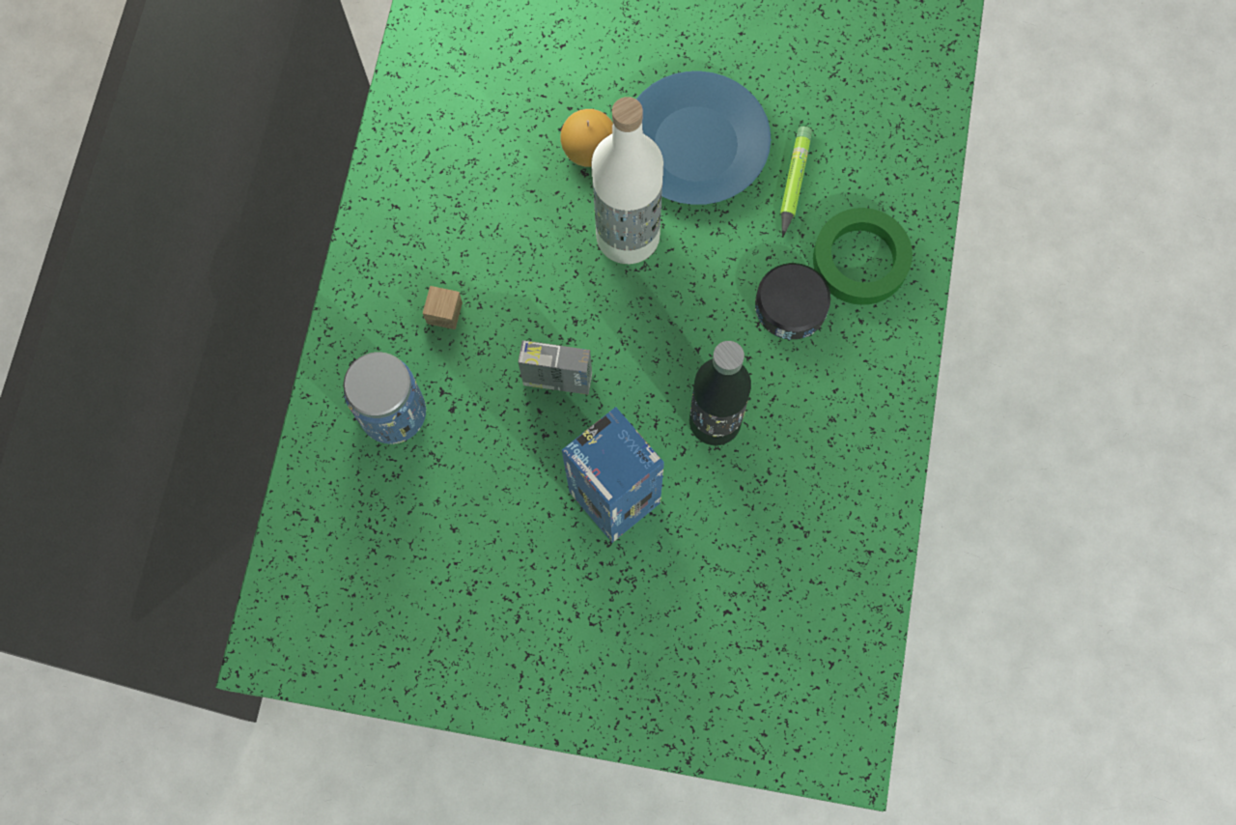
how far away is the marker at pixel x=795, y=177 from the can at pixel x=792, y=300
[cm] Digits only.
=> 17
Let me know whether the box at pixel x=555, y=367 is farther from the camera than 300 centimetres. Yes or no?
=> no
Let me know whether the spot at pixel x=299, y=310 is farther from the camera than 300 centimetres. Yes or no?
=> no
Where along the depth axis is the spot at pixel x=530, y=124, counting from the camera? [cm] Digits only.
=> 172
Depth to the marker at pixel x=795, y=177, please. [cm] Digits only.
=> 167
